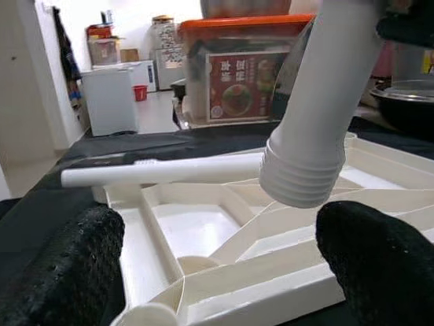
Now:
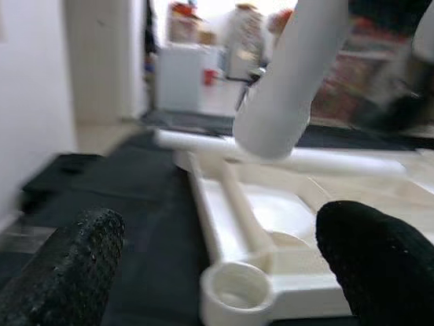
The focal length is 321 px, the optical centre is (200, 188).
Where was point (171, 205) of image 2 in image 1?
hidden
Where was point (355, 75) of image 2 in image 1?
[264, 71]
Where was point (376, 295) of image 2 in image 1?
on the gripper
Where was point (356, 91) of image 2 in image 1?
[269, 85]
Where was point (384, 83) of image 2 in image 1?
[292, 73]
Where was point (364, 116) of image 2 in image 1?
[281, 107]
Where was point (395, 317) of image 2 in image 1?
on the gripper
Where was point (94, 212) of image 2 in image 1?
on the gripper
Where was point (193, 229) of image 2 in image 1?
hidden
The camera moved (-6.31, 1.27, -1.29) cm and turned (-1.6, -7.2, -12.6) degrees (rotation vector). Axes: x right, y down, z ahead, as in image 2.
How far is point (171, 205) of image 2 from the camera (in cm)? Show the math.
Same point in image 1: hidden, so can't triangulate
Depth: about 40.8 cm
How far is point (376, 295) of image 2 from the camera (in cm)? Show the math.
Same point in image 1: it moves with the camera, so can't triangulate
Depth: about 7.3 cm
